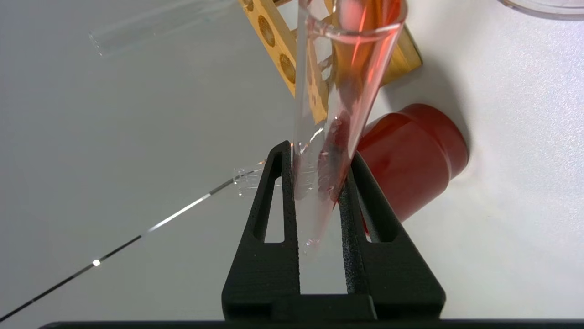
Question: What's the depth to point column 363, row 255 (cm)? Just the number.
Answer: 7.6

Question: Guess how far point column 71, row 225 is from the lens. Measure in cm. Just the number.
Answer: 37.1

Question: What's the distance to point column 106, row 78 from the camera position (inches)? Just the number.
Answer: 14.8

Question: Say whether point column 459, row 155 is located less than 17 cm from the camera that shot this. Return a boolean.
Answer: false

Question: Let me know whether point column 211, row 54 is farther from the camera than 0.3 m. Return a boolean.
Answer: true

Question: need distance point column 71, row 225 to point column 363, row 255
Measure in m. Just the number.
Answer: 0.421

